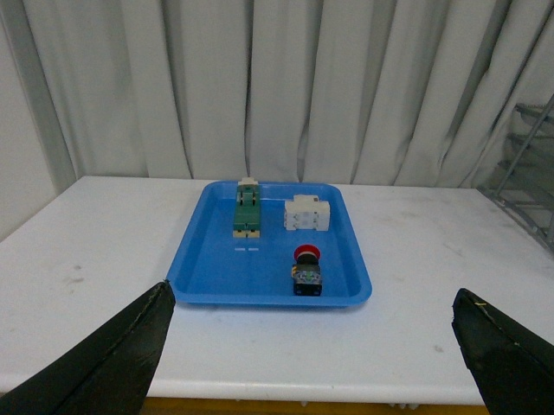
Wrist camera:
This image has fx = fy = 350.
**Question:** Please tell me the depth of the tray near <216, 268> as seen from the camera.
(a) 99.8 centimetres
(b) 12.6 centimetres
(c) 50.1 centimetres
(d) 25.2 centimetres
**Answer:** c

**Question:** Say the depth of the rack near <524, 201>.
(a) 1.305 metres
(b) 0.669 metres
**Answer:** b

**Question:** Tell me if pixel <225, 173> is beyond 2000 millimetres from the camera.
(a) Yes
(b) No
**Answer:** b

